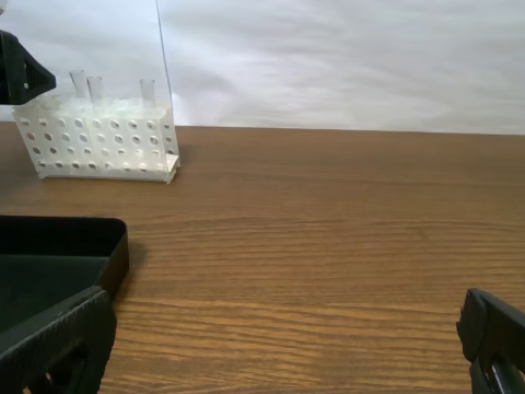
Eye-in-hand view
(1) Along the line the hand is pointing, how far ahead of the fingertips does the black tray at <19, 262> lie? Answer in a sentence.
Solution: The forward distance from the fingertips along the gripper's axis to the black tray at <19, 262> is 19.3cm.
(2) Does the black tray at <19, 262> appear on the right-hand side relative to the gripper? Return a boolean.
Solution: False
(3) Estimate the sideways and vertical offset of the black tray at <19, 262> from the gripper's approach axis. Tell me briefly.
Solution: You'd move 25.8cm to the left and 13.9cm down.
